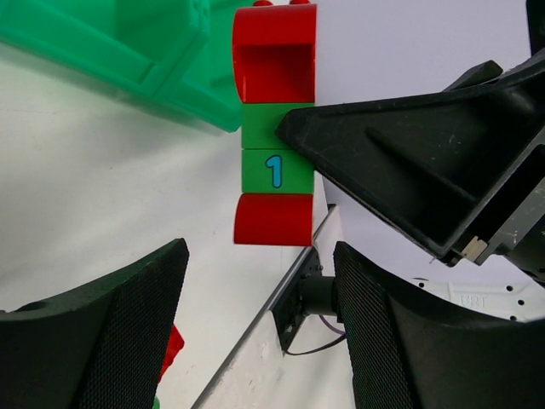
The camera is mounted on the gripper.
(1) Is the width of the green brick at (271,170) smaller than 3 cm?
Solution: yep
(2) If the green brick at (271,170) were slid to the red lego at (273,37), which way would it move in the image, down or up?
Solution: up
